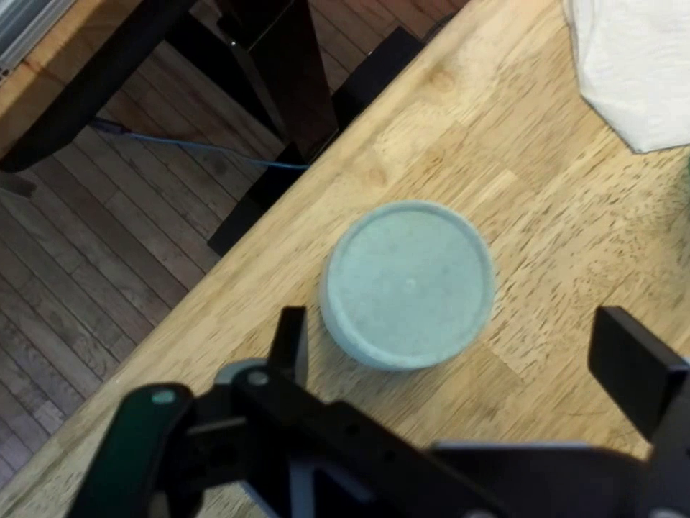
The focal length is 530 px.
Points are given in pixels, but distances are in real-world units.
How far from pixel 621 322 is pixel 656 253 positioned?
0.18 meters

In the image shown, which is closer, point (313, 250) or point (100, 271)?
point (313, 250)

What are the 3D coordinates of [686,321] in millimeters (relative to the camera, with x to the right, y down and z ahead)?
(185, 34, 284)

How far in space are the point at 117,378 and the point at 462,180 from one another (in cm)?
22.8

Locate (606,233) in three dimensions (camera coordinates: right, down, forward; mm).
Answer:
(145, -14, 292)

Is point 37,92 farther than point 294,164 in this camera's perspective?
No

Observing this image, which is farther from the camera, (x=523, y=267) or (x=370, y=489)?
(x=523, y=267)

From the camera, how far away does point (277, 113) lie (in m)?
0.82

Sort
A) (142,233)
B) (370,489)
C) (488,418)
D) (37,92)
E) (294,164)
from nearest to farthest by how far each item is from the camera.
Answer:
1. (370,489)
2. (488,418)
3. (37,92)
4. (294,164)
5. (142,233)

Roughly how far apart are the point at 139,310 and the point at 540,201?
3.859 ft

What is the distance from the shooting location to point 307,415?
3.75 inches

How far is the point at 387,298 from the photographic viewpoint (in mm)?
170

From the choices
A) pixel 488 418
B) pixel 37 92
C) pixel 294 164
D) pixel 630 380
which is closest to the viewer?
pixel 630 380

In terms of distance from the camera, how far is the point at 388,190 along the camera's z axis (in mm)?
304

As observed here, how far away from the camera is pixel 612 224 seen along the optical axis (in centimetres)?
29.2

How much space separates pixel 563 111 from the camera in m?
0.30

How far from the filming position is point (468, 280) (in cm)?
17.0

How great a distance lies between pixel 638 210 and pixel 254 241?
21.7cm

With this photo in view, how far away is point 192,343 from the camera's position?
0.30m

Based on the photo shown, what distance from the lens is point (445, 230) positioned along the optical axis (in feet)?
0.56

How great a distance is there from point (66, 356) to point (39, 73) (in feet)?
3.58

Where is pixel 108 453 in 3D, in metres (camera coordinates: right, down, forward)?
(-0.041, 0.034, 0.092)

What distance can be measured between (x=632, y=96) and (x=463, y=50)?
9.9 centimetres
